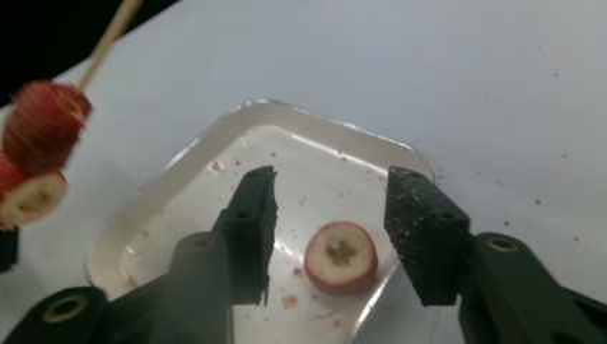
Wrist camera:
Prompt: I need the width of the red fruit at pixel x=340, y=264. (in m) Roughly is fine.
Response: Looks like 0.03 m.

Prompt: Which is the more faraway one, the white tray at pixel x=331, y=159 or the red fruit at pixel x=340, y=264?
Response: My answer is the white tray.

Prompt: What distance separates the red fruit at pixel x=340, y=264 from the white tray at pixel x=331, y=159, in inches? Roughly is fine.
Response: They're about 3 in apart.

